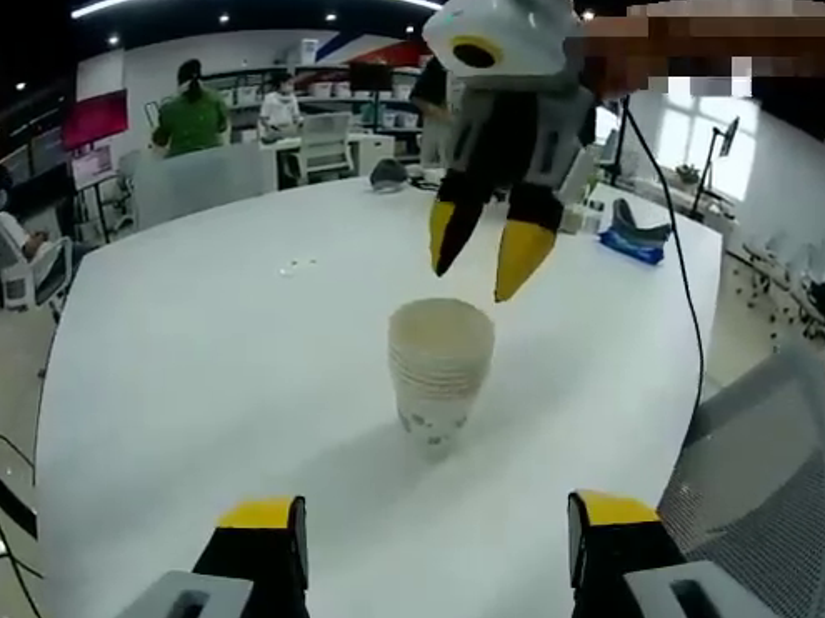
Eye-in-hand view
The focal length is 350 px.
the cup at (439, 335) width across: 2.7 inches
